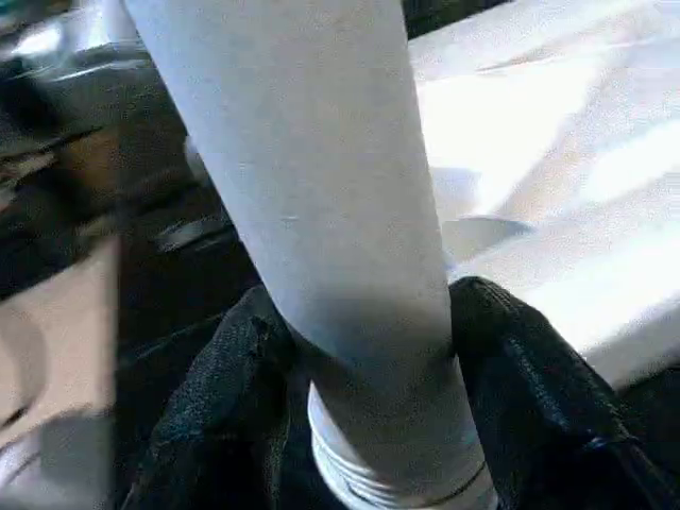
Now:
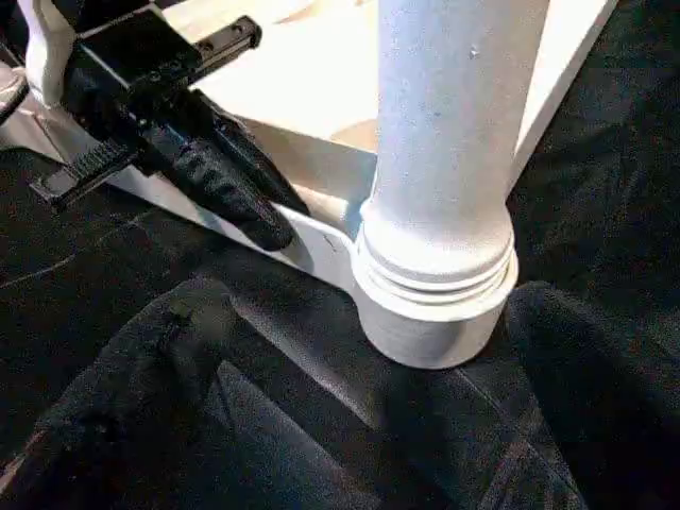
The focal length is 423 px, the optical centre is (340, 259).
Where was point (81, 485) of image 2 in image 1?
on the gripper
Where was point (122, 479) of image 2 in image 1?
on the gripper
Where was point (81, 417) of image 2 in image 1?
on the gripper
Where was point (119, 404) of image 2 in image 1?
on the gripper
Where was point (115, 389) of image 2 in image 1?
on the gripper
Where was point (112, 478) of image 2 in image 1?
on the gripper
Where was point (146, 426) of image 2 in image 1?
on the gripper
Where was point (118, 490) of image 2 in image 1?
on the gripper
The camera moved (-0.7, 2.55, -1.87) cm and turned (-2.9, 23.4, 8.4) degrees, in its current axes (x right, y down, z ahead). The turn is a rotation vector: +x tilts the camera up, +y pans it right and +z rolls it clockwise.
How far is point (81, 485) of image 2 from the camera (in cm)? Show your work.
Match in image 1: it moves with the camera, so can't triangulate
Estimated depth ≈ 5.7 cm
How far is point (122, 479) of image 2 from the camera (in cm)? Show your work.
Match in image 1: it moves with the camera, so can't triangulate
Estimated depth ≈ 6.3 cm
